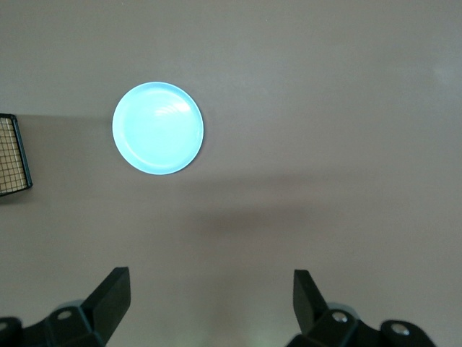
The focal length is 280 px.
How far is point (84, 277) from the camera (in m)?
0.643
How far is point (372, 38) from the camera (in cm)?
54.9
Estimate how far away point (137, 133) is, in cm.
58.1
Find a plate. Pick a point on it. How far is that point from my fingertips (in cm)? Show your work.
Where the fingertips would meet: at (214, 276), depth ≈ 16.4 cm
Plate: at (157, 124), depth ≈ 57.8 cm
Ahead = object depth - fingertip depth = 57.8 - 16.4 = 41.4 cm
Right of the fingertips ≈ -14.5 cm
Down from the fingertips ≈ -16.3 cm
Straight-line distance = √(ahead² + right² + down²) = √(41.4² + (-14.5)² + (-16.3)²) = 46.8 cm
